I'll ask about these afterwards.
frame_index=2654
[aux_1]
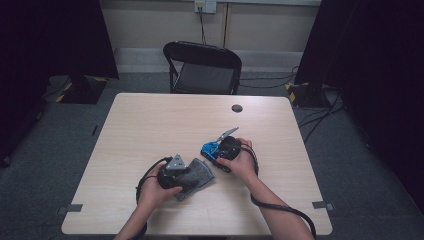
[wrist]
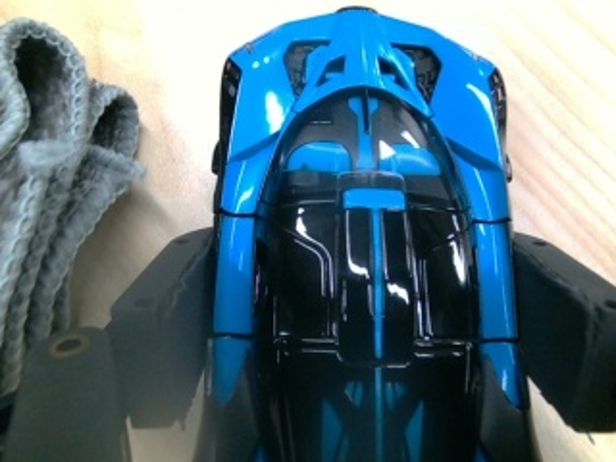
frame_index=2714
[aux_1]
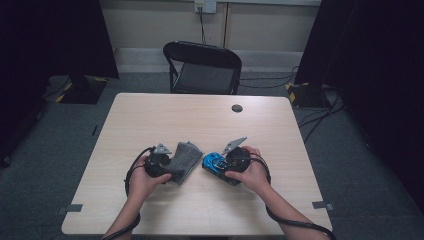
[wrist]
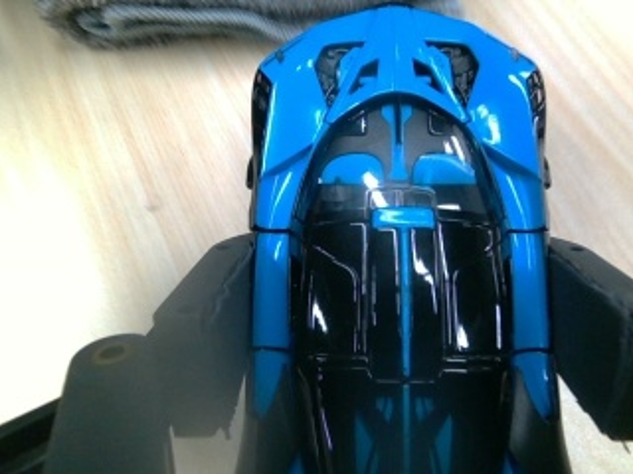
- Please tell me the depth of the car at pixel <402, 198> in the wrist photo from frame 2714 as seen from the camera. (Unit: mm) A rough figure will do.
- 79mm
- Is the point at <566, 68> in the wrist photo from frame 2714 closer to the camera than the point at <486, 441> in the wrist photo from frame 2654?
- no
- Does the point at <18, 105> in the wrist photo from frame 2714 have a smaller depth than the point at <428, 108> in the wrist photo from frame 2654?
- no
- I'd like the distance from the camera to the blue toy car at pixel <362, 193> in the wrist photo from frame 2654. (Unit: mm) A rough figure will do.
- 74mm
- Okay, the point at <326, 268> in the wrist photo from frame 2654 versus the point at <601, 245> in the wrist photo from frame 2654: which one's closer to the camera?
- the point at <326, 268> in the wrist photo from frame 2654
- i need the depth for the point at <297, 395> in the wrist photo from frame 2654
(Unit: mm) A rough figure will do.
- 70mm
